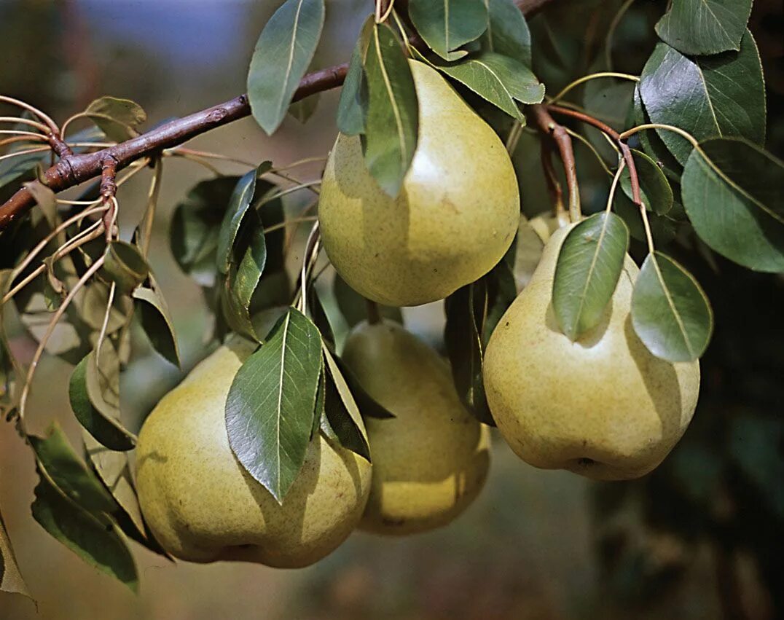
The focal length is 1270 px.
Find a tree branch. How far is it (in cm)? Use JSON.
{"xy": [564, 152], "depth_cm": 46.9}
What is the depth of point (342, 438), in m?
0.453
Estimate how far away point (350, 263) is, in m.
0.431
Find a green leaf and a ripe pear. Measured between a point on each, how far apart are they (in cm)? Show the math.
Green leaf: pixel (276, 403), depth ≈ 43.5 cm
Ripe pear: pixel (585, 384), depth ≈ 41.1 cm
Gap in the image plane ≈ 10.3 cm
Depth gap = 43.5 − 41.1 = 2.4 cm
Total distance = √(gap in the image plane² + depth gap²) = √(10.3² + 2.4²) = 10.6 cm
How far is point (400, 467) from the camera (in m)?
0.500
